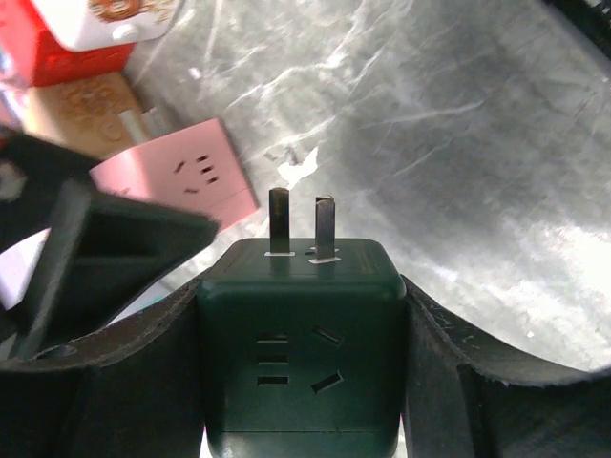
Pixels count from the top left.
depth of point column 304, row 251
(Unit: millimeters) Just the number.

132

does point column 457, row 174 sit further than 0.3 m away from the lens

no

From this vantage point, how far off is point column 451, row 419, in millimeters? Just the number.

80

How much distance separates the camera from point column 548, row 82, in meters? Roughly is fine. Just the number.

0.12

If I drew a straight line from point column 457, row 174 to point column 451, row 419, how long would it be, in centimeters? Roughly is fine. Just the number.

10

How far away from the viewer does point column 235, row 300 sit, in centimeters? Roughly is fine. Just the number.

11

